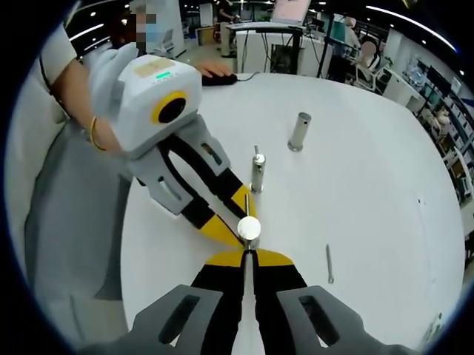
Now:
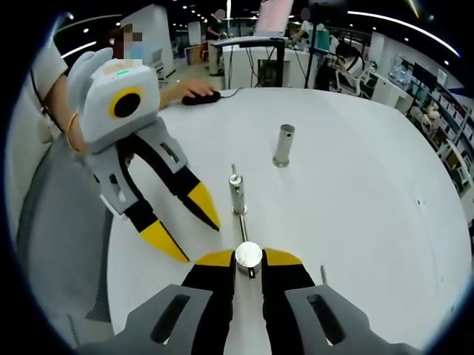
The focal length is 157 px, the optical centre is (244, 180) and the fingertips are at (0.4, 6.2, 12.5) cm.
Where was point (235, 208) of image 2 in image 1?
[253, 186]
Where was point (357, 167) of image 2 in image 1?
[365, 160]
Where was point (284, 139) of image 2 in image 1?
[301, 126]
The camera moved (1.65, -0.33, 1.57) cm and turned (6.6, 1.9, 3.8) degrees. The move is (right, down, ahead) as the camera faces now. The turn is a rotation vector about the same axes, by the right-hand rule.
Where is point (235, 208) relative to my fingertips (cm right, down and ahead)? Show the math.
Same point in image 1: (253, 186)
Lens distortion: small
With the camera's turn undone = (253, 186) rotated by (-6.6, -1.9, -3.8) degrees = (249, 204)
Parallax in x = 249 − 235 = 14 px
Pixels from centre = 249 − 244 = 5 px
Depth = (focal length × move right − pixels from centre × move ahead) ÷ parallax = (157 × 1.65 − 5 × 1.57) ÷ 14 = (259.05 − 7.85) ÷ 14 = 251.2 ÷ 14 = 17.9 cm
Right of the camera = (x − centre x) × depth ÷ focal length = (235 − 244) × 17.9 ÷ 157 = -1.0 cm
Down from the camera = (y − centre y) × depth ÷ focal length = (208 − 180) × 17.9 ÷ 157 = 3.2 cm
From the fingertips = (right, down, depth) − fingertips = (-1.0, 3.2, 17.9) − (0.4, 6.2, 12.5) = (-1.4, -3.0, 5.4) cm
Between the fingers? no
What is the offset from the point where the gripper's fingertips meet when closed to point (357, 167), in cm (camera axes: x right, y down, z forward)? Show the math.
Same point in image 1: (365, 160)
Lens distortion: too large to triangulate
Estimated depth ≈ 23.2 cm
Right of the camera ≈ 20.6 cm
Down from the camera ≈ -2.4 cm
From the fingertips = (right, down, depth) − fingertips = (20.6, -2.4, 23.2) − (0.4, 6.2, 12.5) = (20.2, -8.6, 10.7) cm
Between the fingers? no
